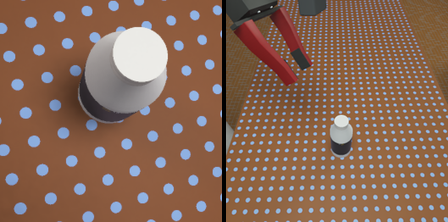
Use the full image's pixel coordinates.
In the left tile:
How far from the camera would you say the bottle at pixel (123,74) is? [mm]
Approximately 205 mm.
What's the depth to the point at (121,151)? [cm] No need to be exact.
Approximately 33 cm.
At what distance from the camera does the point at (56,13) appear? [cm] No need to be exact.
Approximately 34 cm.
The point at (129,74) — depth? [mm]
Approximately 205 mm.
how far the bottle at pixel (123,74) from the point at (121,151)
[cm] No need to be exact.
Approximately 14 cm.
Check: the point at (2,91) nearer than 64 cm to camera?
Yep.
